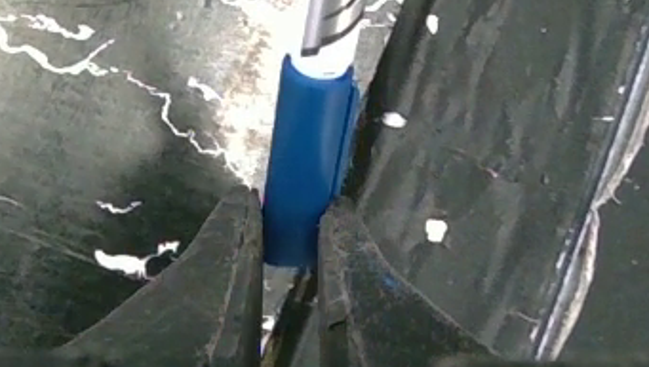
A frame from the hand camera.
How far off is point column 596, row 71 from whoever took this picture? 223 mm
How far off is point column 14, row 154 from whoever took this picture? 177 mm
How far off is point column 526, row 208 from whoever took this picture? 219 mm
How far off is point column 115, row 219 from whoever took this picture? 185 mm
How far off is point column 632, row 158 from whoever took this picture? 225 mm
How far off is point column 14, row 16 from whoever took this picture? 174 mm
